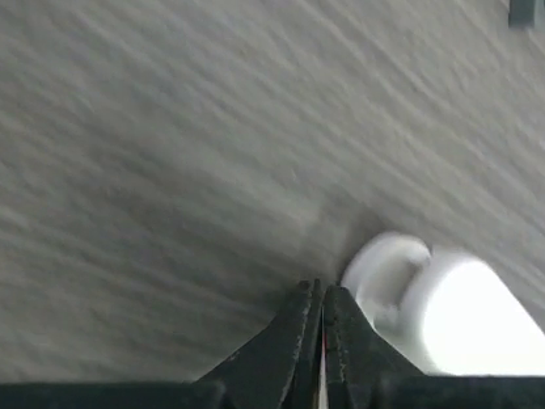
The depth at pixel x=518, y=223 is 18.9 centimeters.
Measured from the camera, pixel x=225, y=173 is 13.3 centimeters away.
From the viewpoint of this photo, pixel x=130, y=11 is 11.7 centimeters away.
The photo places pixel x=144, y=142 at a depth of 12.2 centimeters.
The range from the camera to pixel x=161, y=375 is 13.3 centimeters.
